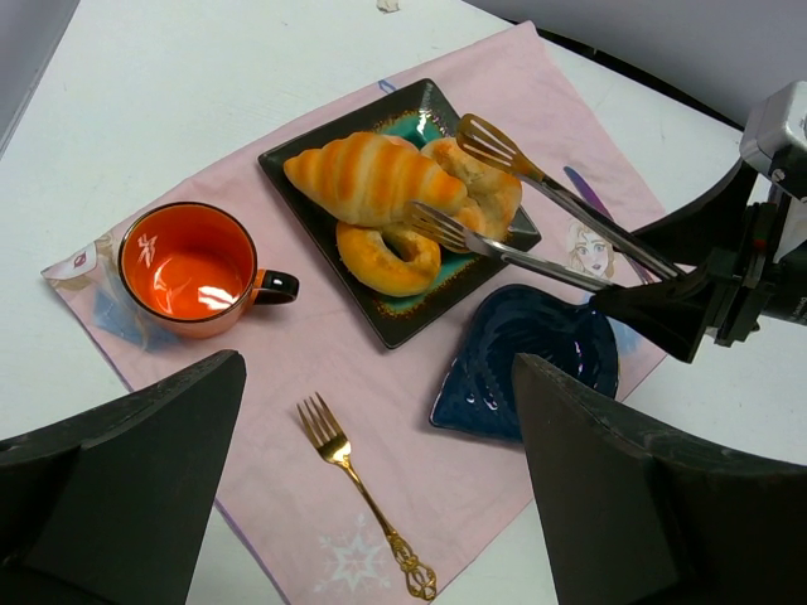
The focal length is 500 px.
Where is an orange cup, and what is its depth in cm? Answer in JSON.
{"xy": [189, 270], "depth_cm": 40.7}
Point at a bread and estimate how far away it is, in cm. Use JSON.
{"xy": [362, 177], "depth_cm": 38.5}
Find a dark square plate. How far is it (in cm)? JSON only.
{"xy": [416, 114], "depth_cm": 49.2}
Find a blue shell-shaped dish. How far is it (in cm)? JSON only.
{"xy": [520, 320], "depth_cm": 47.4}
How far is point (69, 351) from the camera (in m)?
0.38
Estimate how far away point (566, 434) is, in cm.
10.4
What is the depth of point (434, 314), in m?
0.46
